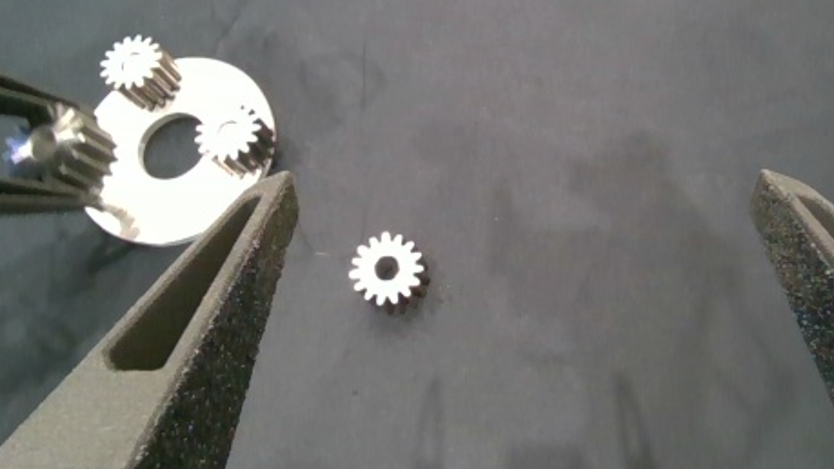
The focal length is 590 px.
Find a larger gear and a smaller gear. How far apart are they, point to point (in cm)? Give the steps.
Larger gear: at (237, 137), depth ≈ 36.5 cm
Smaller gear: at (391, 277), depth ≈ 35.1 cm
Difference across the image ≈ 13.0 cm
Depth difference = 36.5 - 35.1 = 1.4 cm
Straight-line distance = √(difference across the image² + depth difference²) = √(13.0² + 1.4²) = 13.1 cm
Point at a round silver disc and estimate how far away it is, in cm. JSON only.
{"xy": [160, 209], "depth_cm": 38.2}
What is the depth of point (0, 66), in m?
0.45
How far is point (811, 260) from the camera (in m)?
0.10
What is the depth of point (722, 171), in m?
0.37
